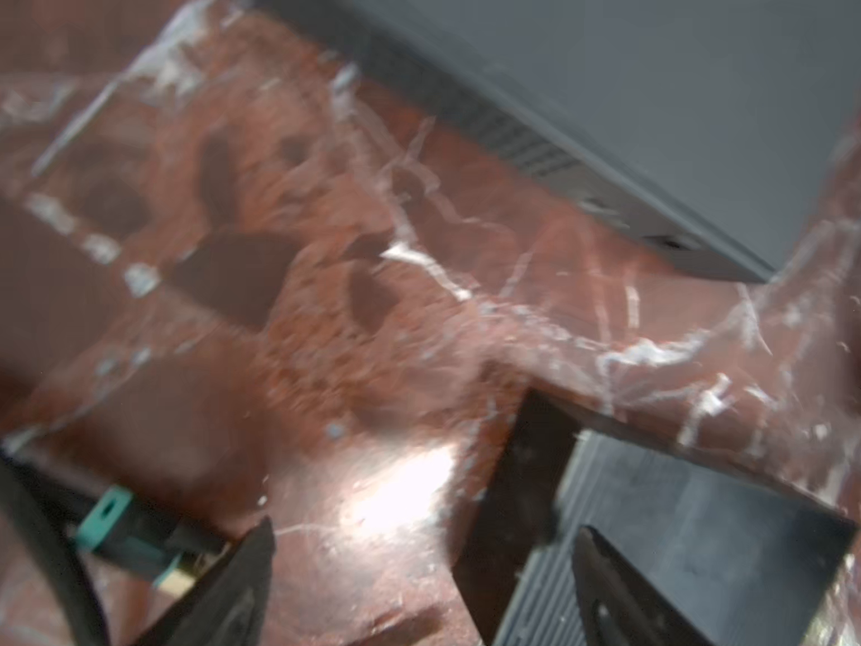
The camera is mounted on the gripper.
Q1. Suppose the picture is shown in a mirror. Does the green tag seen at (109, 517) then appear on the right?
A1. yes

Q2. Tap the green tag seen at (109, 517) on its left side, camera view. Does the green tag seen at (109, 517) end up farther or closer, relative to the switch seen at (701, 523)?
A2. closer

